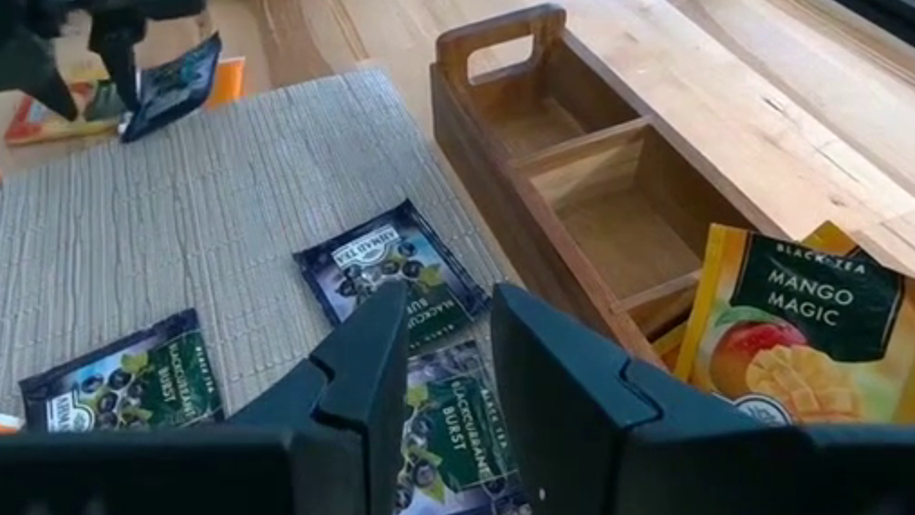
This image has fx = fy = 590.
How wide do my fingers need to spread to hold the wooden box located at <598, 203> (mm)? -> Around 89 millimeters
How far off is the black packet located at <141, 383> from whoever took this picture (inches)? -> Around 9.7 inches
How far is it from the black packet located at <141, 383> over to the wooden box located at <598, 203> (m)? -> Around 0.217 meters
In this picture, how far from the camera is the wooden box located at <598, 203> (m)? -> Around 0.272 meters
